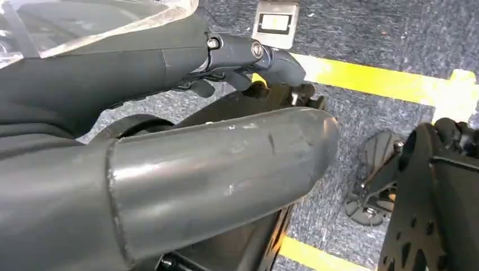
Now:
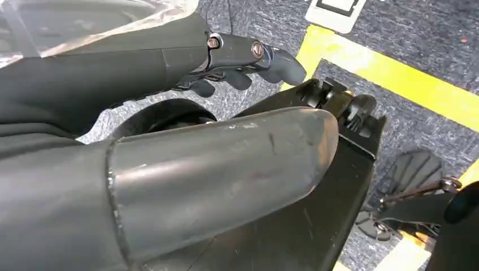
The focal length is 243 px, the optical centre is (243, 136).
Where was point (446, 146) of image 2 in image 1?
[401, 122]
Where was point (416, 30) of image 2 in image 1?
[344, 33]
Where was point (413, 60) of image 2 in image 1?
[350, 57]
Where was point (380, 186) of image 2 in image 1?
[359, 174]
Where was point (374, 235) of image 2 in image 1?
[368, 222]
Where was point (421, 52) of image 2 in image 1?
[354, 50]
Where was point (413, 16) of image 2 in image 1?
[339, 23]
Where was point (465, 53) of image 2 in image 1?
[388, 42]
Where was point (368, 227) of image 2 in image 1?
[359, 216]
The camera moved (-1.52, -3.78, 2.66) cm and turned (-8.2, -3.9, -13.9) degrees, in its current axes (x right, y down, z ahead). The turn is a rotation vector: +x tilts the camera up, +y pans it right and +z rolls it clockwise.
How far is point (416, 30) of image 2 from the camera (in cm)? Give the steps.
Same point in image 1: (344, 33)
Lens distortion: small
Without the rotation = (344, 33) rotated by (8.2, 3.9, 13.9) degrees = (401, 18)
Parallax in x = 401 − 416 = -15 px
Pixels from centre = 401 − 243 = 158 px
Depth = (focal length × move right − pixels from centre × move ahead) ÷ parallax = (243 × (-1.52) − 158 × 2.66) ÷ (-15) = (-369.36 − 420.28) ÷ (-15) = -789.64 ÷ (-15) = 52.6 cm
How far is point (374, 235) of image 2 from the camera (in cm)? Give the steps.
Same point in image 1: (368, 222)
Lens distortion: small
Without the rotation = (368, 222) rotated by (8.2, 3.9, 13.9) degrees = (363, 216)
Parallax in y = 216 − 235 = -19 px
Pixels from centre = 216 − 136 = 80 px
Depth = (focal length × move down − pixels from centre × move ahead) ÷ parallax = (243 × (-3.78) − 80 × 2.66) ÷ (-19) = (-918.54 − 212.8) ÷ (-19) = -1131.34 ÷ (-19) = 59.5 cm
